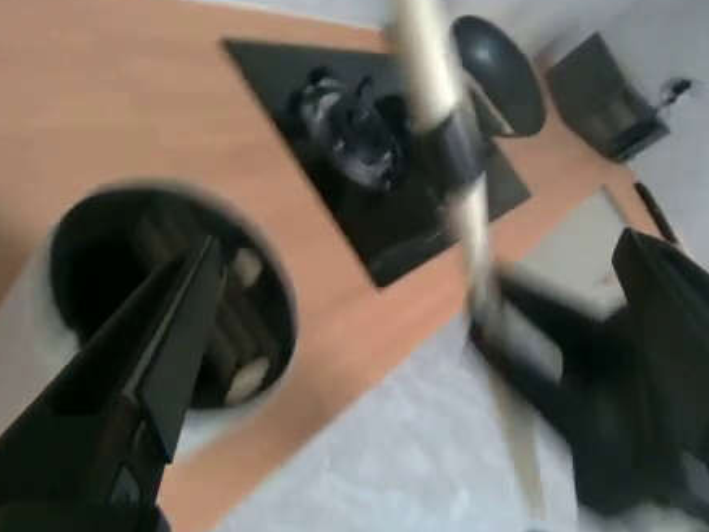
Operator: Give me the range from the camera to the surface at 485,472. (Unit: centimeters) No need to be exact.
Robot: Maybe 190 centimeters.
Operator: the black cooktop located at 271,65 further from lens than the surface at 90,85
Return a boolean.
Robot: true
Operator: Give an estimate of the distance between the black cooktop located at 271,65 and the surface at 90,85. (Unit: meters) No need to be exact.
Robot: That's roughly 0.27 meters.
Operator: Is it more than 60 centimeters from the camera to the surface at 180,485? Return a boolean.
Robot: false
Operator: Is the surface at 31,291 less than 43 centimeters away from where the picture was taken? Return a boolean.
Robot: true
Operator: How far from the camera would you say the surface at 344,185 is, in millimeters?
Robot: Close to 716 millimeters.
